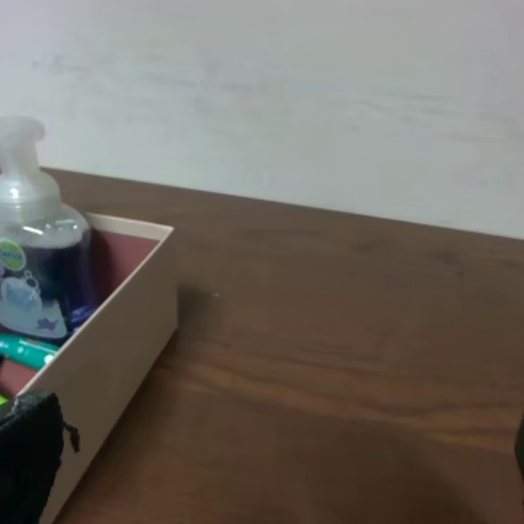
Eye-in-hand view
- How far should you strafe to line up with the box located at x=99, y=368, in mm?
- Left: 103 mm.
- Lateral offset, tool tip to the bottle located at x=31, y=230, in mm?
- Left: 159 mm.
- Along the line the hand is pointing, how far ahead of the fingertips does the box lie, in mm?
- 140 mm.
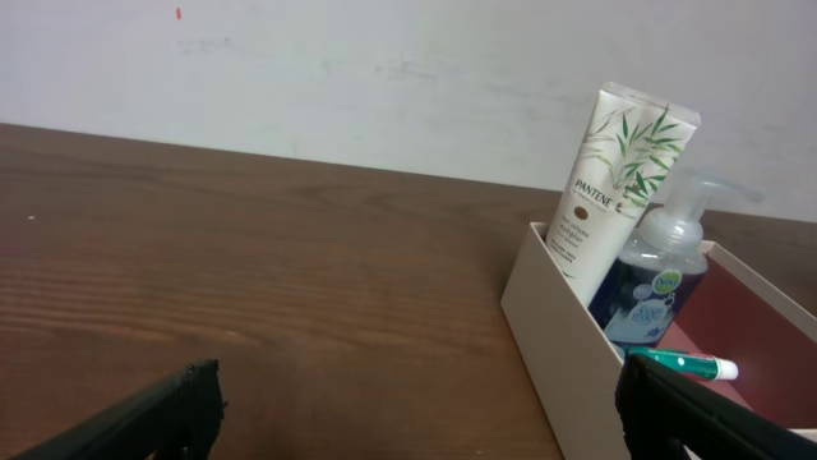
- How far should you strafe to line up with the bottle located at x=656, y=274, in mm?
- Right: 191 mm.
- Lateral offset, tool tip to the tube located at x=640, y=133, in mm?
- Right: 147 mm.
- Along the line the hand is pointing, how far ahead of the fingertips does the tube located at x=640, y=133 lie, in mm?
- 194 mm.
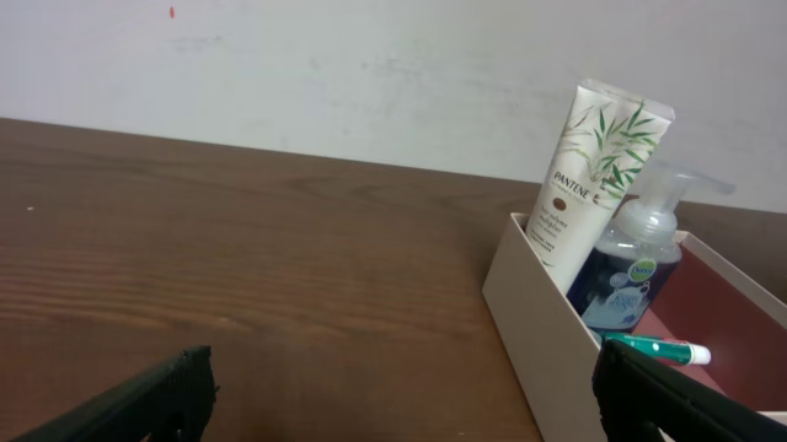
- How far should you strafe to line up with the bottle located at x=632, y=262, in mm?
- Right: 190 mm.
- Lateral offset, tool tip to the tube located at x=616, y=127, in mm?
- Right: 148 mm.
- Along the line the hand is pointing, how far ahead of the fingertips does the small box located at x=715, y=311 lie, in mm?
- 207 mm.
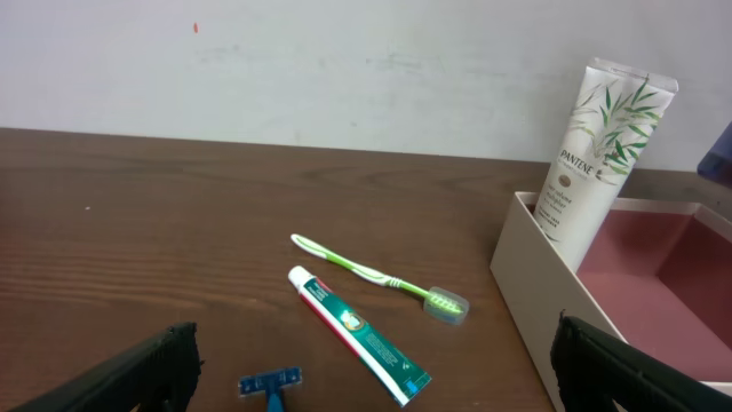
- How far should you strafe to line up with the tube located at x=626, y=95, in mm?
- Right: 171 mm.
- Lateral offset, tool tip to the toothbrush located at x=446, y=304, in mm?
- Right: 68 mm.
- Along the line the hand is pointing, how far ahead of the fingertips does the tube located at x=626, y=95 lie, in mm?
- 180 mm.
